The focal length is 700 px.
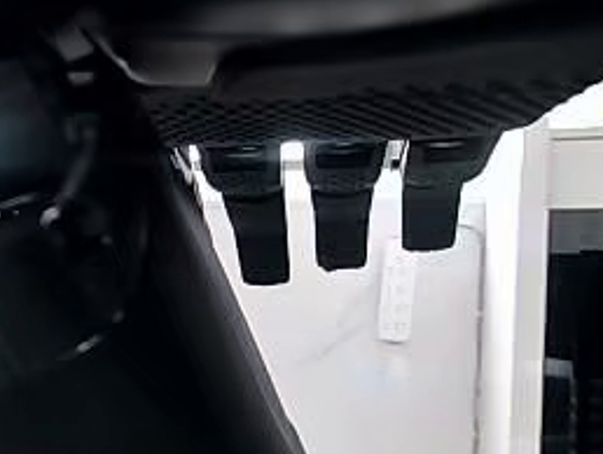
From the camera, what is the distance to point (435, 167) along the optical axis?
0.448 feet

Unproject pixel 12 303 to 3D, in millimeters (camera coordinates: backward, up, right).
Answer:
(-53, -6, -22)

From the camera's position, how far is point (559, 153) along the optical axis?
3.160ft

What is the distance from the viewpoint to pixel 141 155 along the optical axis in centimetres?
5.9

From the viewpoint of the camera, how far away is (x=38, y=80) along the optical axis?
5.3cm

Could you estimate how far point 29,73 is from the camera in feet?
0.173

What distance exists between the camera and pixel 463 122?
77 millimetres

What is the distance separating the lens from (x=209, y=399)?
6.3 centimetres

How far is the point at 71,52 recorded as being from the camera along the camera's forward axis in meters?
0.054

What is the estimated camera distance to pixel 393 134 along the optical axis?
84 millimetres

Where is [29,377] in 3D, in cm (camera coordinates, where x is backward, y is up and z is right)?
(-5.5, -1.2, -2.2)

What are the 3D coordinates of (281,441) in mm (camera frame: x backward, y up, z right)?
(-72, -23, -2)
